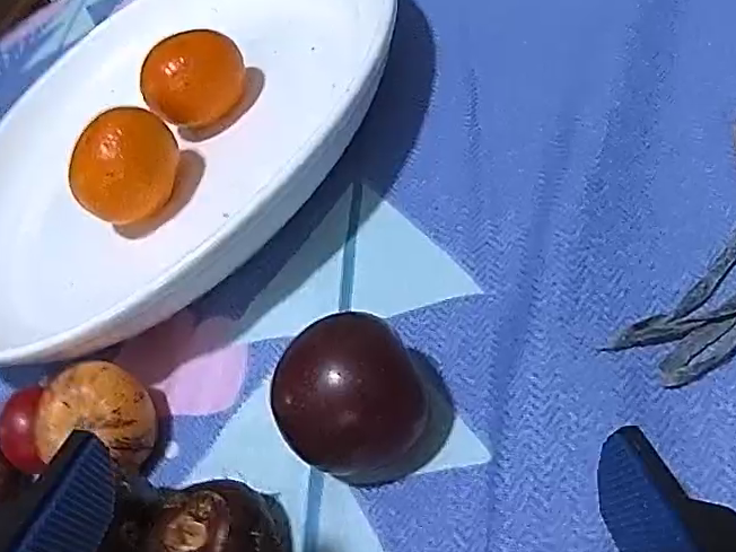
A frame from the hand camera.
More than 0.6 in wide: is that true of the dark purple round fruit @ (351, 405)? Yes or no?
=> Yes.
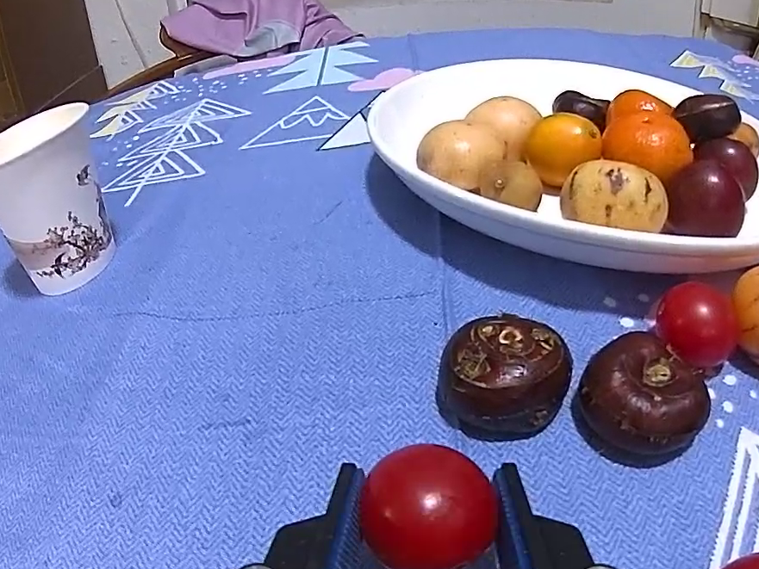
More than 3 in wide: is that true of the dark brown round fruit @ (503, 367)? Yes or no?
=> No.
